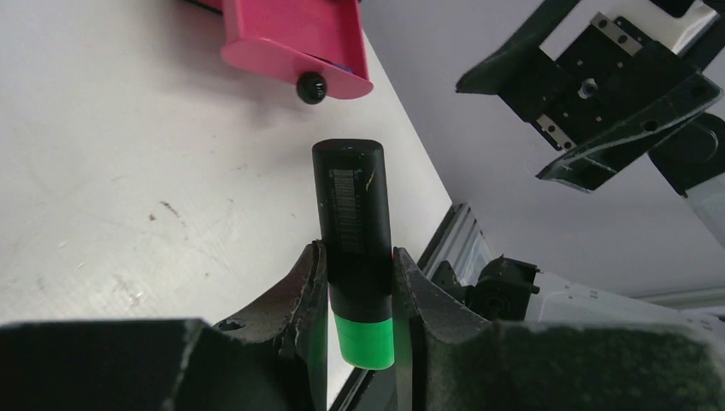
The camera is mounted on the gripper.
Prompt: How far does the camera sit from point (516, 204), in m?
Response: 0.75 meters.

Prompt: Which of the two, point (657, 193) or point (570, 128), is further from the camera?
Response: Point (657, 193).

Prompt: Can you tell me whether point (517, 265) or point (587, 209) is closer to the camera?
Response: Point (517, 265).

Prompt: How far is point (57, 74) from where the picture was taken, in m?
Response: 0.25 meters.

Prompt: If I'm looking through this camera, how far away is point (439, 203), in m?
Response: 0.68 meters.

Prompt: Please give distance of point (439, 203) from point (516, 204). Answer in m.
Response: 0.18 meters.

